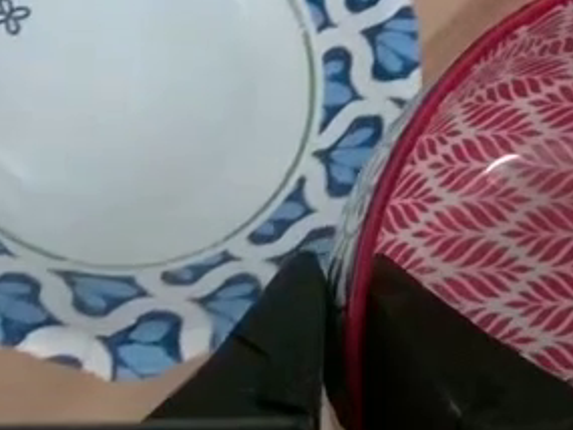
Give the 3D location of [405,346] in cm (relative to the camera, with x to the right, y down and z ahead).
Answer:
(1.4, 1.5, 7.6)

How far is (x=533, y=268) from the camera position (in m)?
0.135

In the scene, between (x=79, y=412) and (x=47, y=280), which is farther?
(x=79, y=412)

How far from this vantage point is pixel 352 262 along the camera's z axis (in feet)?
0.297

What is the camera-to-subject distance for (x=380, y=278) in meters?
0.097

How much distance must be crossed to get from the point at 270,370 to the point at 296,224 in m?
0.137

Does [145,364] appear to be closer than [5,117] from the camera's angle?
Yes

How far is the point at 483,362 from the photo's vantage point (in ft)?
0.231

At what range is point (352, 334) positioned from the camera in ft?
0.284

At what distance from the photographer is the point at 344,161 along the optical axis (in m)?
0.208

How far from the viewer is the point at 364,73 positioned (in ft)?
0.694

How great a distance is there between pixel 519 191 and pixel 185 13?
0.136m

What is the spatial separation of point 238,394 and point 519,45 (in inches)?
3.61

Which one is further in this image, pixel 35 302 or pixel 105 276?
pixel 105 276

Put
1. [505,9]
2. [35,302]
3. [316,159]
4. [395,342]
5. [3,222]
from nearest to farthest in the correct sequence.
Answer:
1. [395,342]
2. [35,302]
3. [3,222]
4. [316,159]
5. [505,9]

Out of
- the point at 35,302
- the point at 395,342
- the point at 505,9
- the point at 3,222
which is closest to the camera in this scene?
the point at 395,342

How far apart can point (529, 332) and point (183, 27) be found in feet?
0.491

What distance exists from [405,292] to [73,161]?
0.475 feet

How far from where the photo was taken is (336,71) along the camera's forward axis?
0.721ft

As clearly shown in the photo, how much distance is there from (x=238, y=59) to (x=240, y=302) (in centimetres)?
8.9

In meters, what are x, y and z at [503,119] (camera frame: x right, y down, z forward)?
(0.044, -0.019, 0.131)

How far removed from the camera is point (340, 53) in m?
0.219

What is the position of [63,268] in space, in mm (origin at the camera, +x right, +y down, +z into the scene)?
(-65, 15, 192)
